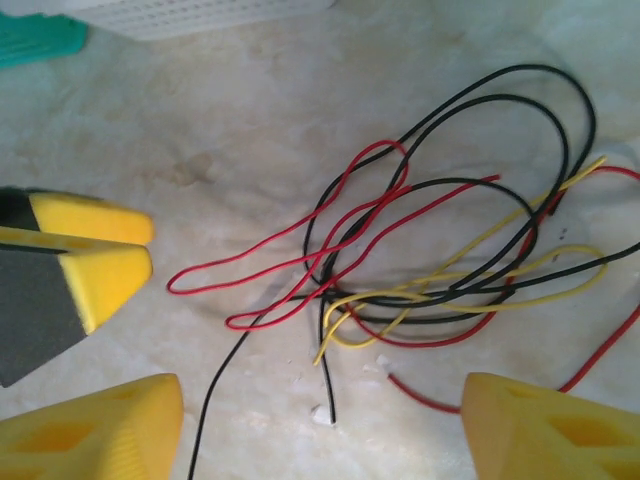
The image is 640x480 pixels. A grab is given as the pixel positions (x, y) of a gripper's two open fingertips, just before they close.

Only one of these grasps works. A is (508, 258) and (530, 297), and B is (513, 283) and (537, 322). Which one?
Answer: B

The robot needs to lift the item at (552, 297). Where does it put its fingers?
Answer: [[509, 284], [520, 322]]

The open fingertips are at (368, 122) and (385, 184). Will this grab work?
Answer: Yes

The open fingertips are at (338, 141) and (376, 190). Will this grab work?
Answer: Yes

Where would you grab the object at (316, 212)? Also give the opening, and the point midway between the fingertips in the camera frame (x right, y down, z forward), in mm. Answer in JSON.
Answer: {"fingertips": [[346, 153], [364, 179]], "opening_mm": 23, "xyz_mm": [24, -53, 269]}

